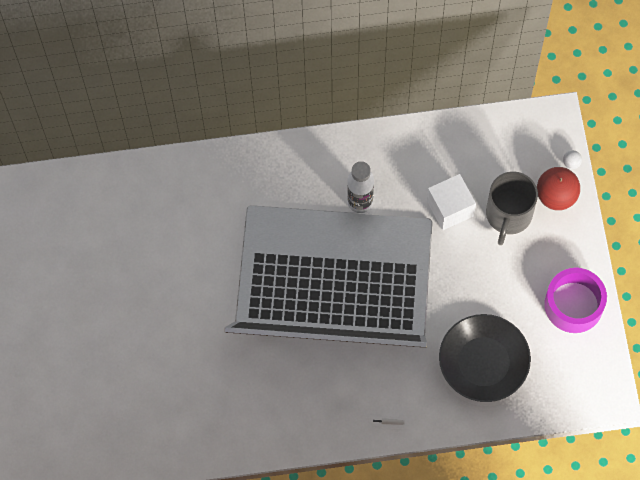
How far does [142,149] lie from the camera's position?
3.177m

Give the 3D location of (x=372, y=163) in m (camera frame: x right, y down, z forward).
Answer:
(0.087, -0.127, 3.164)

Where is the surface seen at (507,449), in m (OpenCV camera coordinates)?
(0.367, 0.410, 3.736)

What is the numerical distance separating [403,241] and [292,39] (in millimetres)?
490

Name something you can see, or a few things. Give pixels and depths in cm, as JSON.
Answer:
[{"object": "mug", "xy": [511, 203], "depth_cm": 313.3}]

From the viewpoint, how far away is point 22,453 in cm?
300.0

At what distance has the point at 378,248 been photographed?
3.099m

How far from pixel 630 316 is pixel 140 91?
3.584 ft

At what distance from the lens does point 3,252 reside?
311.6cm

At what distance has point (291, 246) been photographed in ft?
10.178

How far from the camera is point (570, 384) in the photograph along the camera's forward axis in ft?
9.939

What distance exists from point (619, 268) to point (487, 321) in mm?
887

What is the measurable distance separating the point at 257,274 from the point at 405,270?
0.239 m

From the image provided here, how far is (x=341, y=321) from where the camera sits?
10.030 feet

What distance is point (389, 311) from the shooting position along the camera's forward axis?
3.061m
